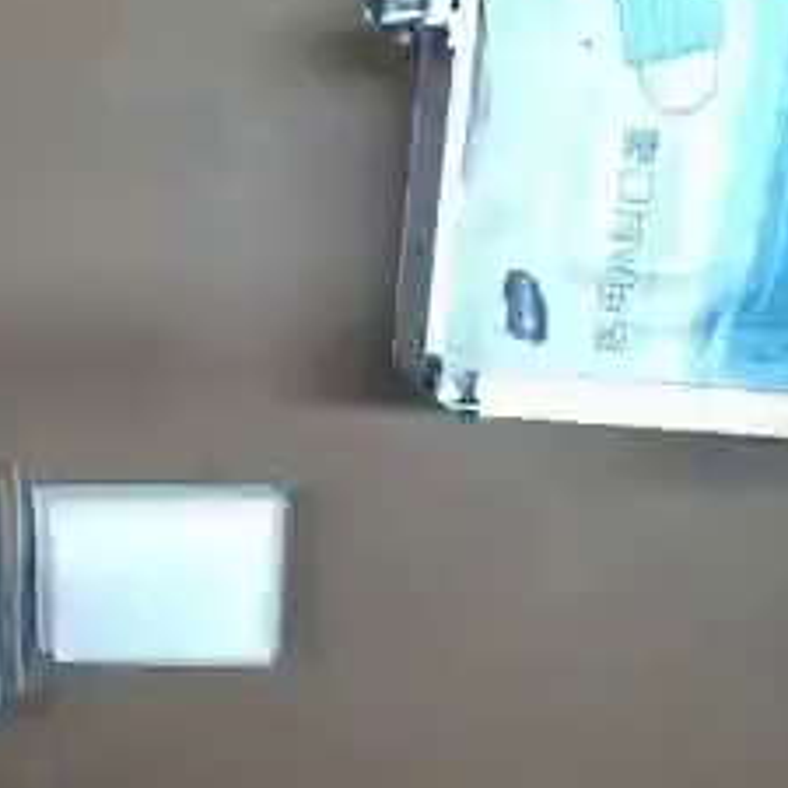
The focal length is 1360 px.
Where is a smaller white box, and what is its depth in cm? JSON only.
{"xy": [159, 572], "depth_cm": 54.0}
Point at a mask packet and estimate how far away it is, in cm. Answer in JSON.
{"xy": [677, 120], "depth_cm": 42.9}
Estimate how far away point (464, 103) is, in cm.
40.5
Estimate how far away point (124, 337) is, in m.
0.542
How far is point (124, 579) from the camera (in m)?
0.542
